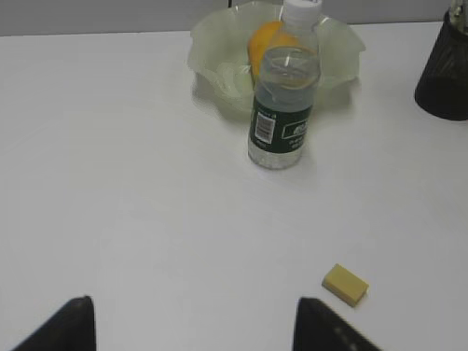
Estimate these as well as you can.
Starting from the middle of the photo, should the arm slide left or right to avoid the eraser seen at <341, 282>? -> Left.
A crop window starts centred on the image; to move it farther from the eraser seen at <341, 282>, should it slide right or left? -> Left.
